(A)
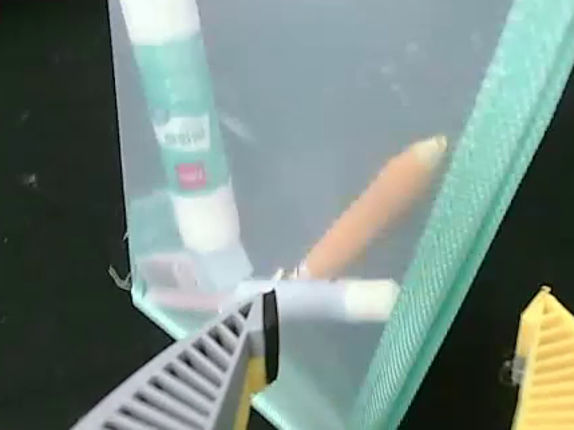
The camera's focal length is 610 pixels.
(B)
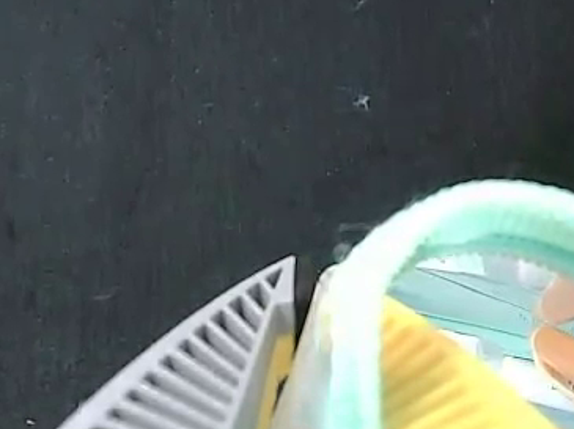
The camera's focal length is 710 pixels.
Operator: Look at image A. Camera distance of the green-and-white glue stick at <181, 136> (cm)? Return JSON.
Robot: {"result_cm": 18.5}
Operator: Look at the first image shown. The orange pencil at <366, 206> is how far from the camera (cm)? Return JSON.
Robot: {"result_cm": 14.7}
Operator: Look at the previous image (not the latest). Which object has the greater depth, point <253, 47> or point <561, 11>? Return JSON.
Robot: {"result": "point <253, 47>"}
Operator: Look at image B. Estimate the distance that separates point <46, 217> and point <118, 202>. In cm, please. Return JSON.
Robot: {"result_cm": 1.9}
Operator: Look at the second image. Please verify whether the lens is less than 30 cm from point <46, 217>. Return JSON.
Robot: {"result": true}
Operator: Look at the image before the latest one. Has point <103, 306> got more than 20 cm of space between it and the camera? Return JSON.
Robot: {"result": true}
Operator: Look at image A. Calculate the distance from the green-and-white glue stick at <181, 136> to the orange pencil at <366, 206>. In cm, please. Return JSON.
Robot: {"result_cm": 6.8}
